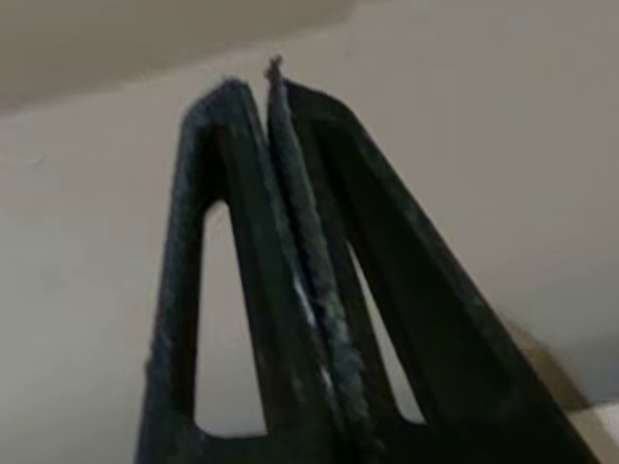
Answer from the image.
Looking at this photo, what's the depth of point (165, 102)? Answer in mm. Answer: 209 millimetres from the camera.
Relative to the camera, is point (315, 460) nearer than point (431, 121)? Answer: yep
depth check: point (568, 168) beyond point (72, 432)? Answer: nope
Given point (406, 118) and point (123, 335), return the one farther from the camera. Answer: My answer is point (123, 335).
